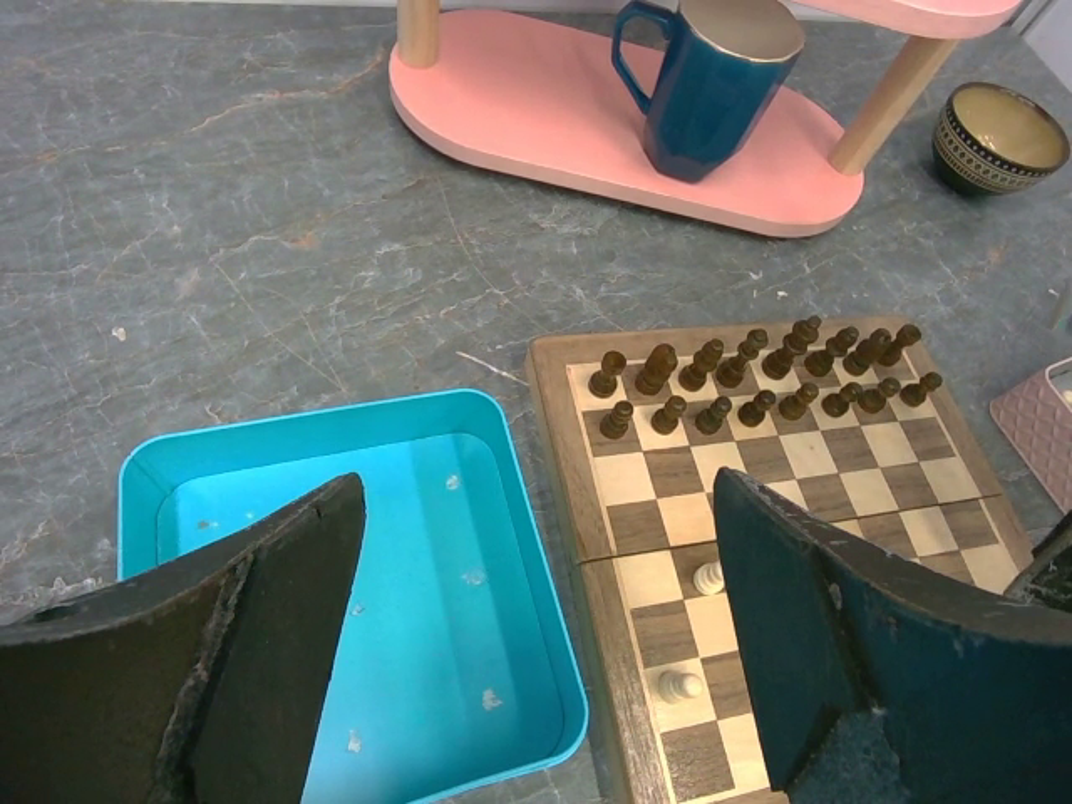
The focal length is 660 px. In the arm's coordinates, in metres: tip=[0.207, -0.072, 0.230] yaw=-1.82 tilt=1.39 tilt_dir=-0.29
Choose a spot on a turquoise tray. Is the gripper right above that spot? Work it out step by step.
Turquoise tray: pixel (456, 694)
Spot straight below the gripper: (470, 650)
Error right in the image ~ -0.006 m
Error up in the image ~ -0.021 m
Image right, in the arm's axes = (cos(yaw), sin(yaw)) = (cos(-1.82), sin(-1.82)) = (-0.247, -0.969)
Image up, in the arm's axes = (-sin(yaw), cos(yaw)) = (0.969, -0.247)
Move = error right * image right + error up * image up = -0.006 * (-0.247, -0.969) + (-0.021) * (0.969, -0.247) = (-0.019, 0.011) m
New position = tip + move = (0.207, -0.072) + (-0.019, 0.011) = (0.188, -0.061) m
Length of the move = sqrt((-0.019)**2 + 0.011**2) = 0.022 m
Lined up (within 0.02 m)? 0.022 >= 0.02, so no
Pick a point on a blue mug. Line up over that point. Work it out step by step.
Blue mug: pixel (734, 49)
Spot straight below the gripper: (470, 650)
Error right in the image ~ 0.136 m
Error up in the image ~ 0.327 m
Image right, in the arm's axes = (cos(yaw), sin(yaw)) = (cos(-1.82), sin(-1.82)) = (-0.247, -0.969)
Image up, in the arm's axes = (-sin(yaw), cos(yaw)) = (0.969, -0.247)
Move = error right * image right + error up * image up = 0.136 * (-0.247, -0.969) + 0.327 * (0.969, -0.247) = (0.283, -0.213) m
New position = tip + move = (0.207, -0.072) + (0.283, -0.213) = (0.490, -0.285) m
Length of the move = sqrt(0.283**2 + (-0.213)**2) = 0.354 m
Lined up already (within 0.02 m)? 0.354 >= 0.02, so no
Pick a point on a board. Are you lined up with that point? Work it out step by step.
Board: pixel (898, 476)
Spot straight below the gripper: (470, 650)
Error right in the image ~ 0.262 m
Error up in the image ~ 0.104 m
Image right, in the arm's axes = (cos(yaw), sin(yaw)) = (cos(-1.82), sin(-1.82)) = (-0.247, -0.969)
Image up, in the arm's axes = (-sin(yaw), cos(yaw)) = (0.969, -0.247)
Move = error right * image right + error up * image up = 0.262 * (-0.247, -0.969) + 0.104 * (0.969, -0.247) = (0.036, -0.280) m
New position = tip + move = (0.207, -0.072) + (0.036, -0.280) = (0.243, -0.352) m
Length of the move = sqrt(0.036**2 + (-0.280)**2) = 0.282 m
Lined up (within 0.02 m)? 0.282 >= 0.02, so no
